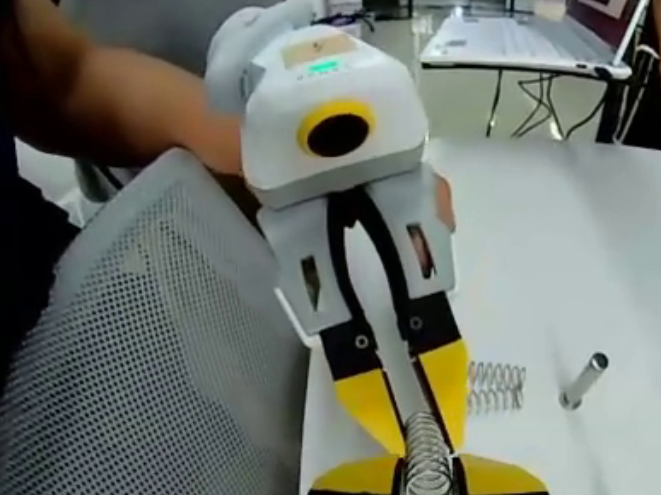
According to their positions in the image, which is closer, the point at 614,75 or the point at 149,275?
the point at 149,275

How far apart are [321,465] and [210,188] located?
7.94 inches

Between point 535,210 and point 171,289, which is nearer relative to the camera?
point 171,289

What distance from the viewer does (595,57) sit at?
0.318 metres

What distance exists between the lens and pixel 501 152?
0.450m

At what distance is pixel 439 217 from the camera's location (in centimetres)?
15.5

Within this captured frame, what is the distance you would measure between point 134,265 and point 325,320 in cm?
12.4

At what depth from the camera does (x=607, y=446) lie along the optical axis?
15.9cm

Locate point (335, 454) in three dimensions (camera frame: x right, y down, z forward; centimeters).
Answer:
(-0.2, 13.3, 20.9)

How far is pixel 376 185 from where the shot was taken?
16.1cm

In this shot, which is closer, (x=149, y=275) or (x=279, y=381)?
(x=149, y=275)

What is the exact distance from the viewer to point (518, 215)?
1.136 feet

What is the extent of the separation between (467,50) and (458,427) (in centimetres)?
43.7

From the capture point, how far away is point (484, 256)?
1.022ft

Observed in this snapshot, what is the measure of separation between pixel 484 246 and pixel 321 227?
0.722 ft

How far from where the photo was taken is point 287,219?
16.1 centimetres

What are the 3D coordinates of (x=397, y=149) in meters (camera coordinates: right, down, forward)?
(0.025, -0.039, 0.138)

